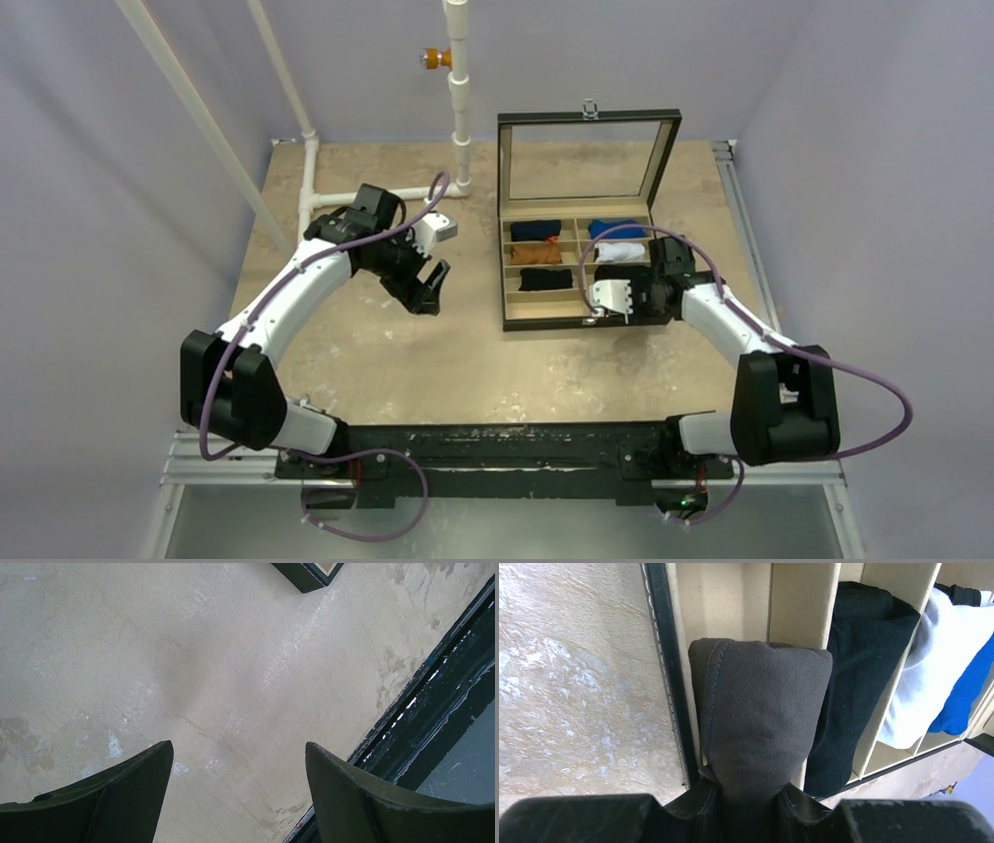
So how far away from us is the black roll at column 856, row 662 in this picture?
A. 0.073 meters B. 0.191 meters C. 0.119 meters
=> C
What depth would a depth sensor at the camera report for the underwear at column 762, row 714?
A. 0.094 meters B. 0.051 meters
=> A
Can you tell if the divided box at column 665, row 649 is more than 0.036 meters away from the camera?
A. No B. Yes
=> B
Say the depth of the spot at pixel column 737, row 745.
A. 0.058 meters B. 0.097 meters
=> B
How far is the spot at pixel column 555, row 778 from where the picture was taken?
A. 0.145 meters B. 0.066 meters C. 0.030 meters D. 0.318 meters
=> A
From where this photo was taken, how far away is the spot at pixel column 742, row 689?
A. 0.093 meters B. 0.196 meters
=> A
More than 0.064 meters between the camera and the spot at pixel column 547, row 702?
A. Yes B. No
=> A
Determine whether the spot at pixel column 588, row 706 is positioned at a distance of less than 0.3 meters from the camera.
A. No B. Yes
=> B
